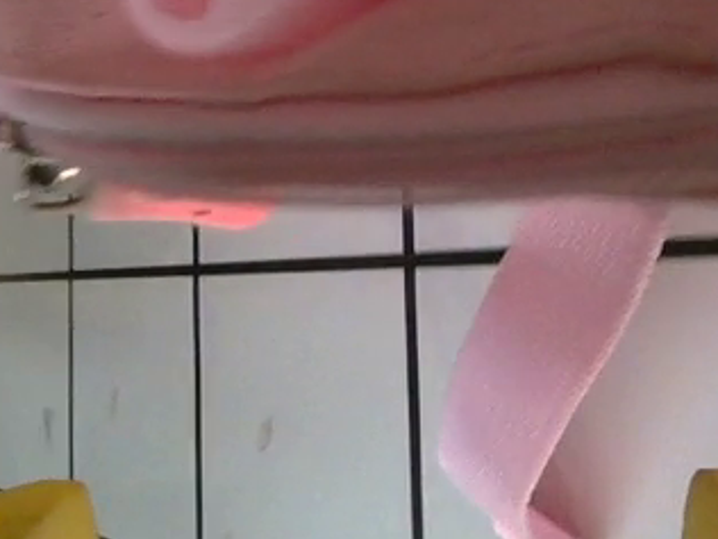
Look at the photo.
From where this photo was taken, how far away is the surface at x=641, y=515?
6.7 inches.
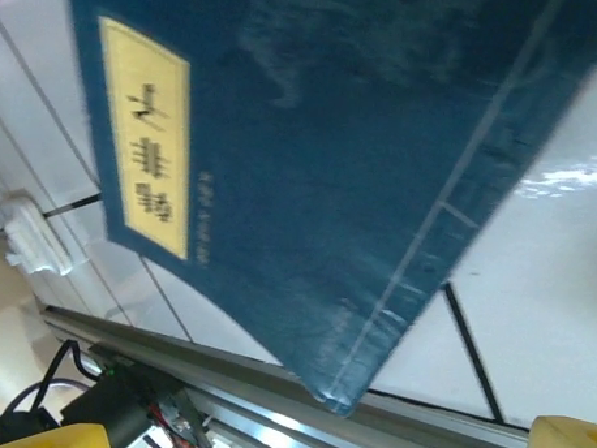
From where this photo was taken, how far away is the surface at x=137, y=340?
16.3 inches.
